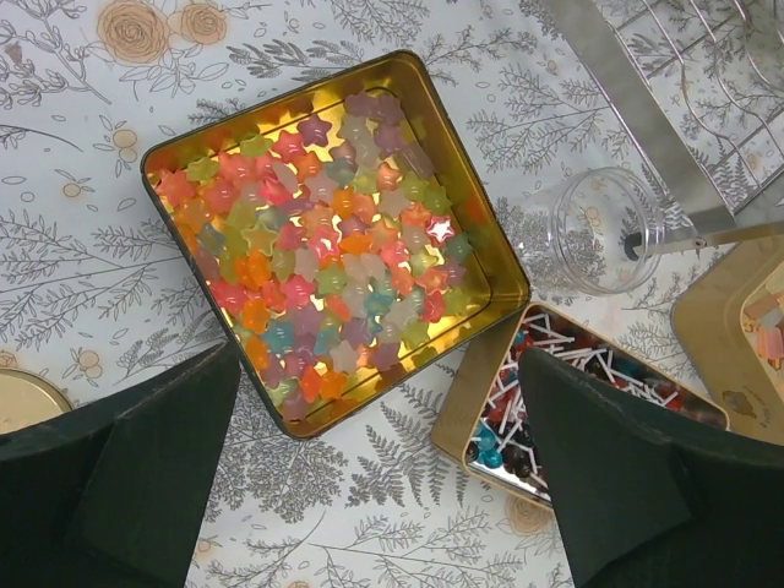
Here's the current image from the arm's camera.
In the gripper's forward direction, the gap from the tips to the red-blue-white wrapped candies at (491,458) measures 4.4 cm.
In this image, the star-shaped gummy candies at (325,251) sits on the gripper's left.
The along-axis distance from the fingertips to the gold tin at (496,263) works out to 13.7 cm.
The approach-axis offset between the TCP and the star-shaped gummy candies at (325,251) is 13.2 cm.
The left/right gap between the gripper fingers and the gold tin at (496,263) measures 7.5 cm to the right.
